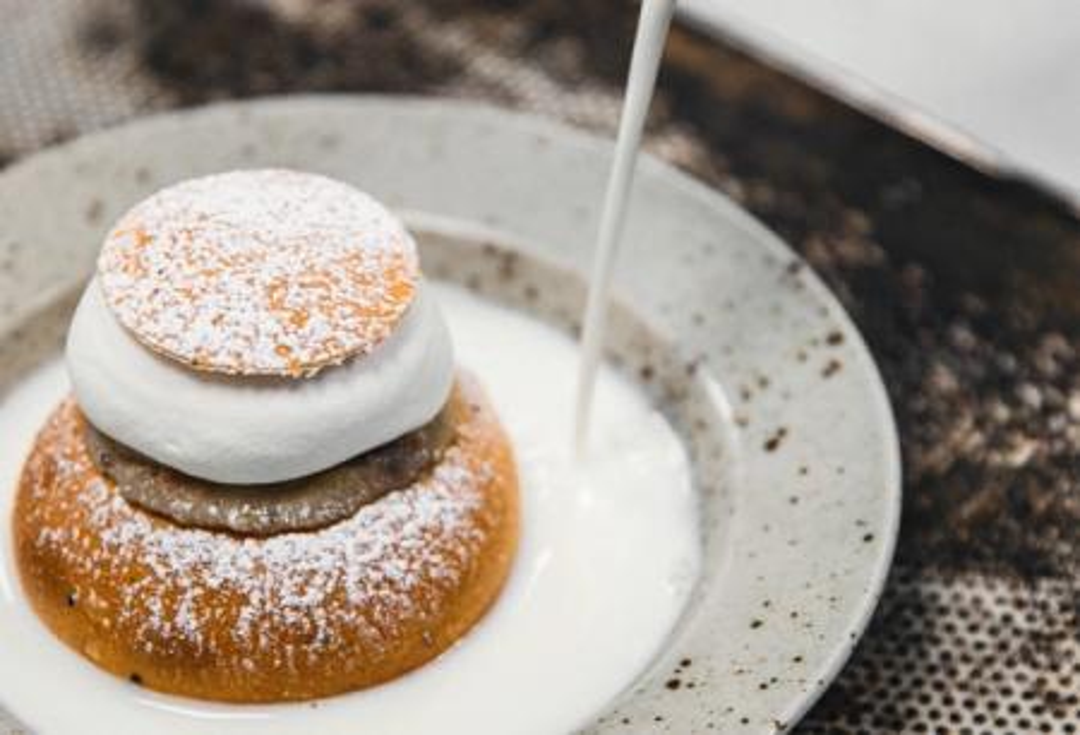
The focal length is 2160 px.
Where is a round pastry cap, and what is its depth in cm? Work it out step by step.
Pixel: (260, 272)
Opposite edges: (99, 272), (418, 272)
Span in pixels = 418 - 99 = 319 px
Real span ≈ 5.9 cm
Distance from the camera = focal length · real span / span in pixels = 2160 · 5.9 / 319 = 39.9 cm
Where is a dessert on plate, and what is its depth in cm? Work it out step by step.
Pixel: (265, 450)
Opposite edges: (260, 171), (270, 700)
Span in pixels = √((270 - 260)² + (700 - 171)²) = 529 px
Real span ≈ 9.9 cm
Distance from the camera = focal length · real span / span in pixels = 2160 · 9.9 / 529 = 40.4 cm
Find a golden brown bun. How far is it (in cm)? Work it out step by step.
Pixel: (270, 582)
Opposite edges: (25, 582), (510, 563)
Span in pixels = √((510 - 25)² + (582 - 563)²) = 485 px
Real span ≈ 9.1 cm
Distance from the camera = focal length · real span / span in pixels = 2160 · 9.1 / 485 = 40.5 cm
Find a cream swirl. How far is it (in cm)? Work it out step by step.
Pixel: (255, 407)
Opposite edges: (78, 397), (447, 397)
Span in pixels = 447 - 78 = 369 px
Real span ≈ 6.7 cm
Distance from the camera = focal length · real span / span in pixels = 2160 · 6.7 / 369 = 39.2 cm
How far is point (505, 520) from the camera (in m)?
0.434
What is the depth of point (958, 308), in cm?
51.2
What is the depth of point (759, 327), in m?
0.476
